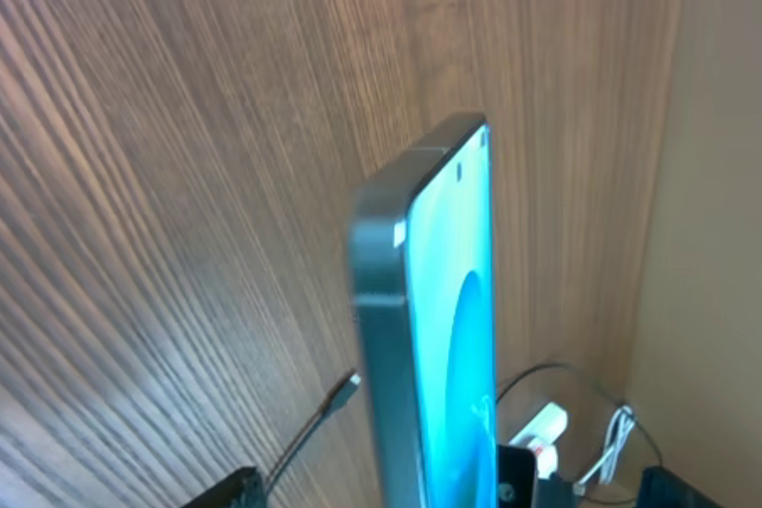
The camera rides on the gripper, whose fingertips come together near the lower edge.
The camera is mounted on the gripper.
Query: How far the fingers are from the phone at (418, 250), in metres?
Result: 0.047 m
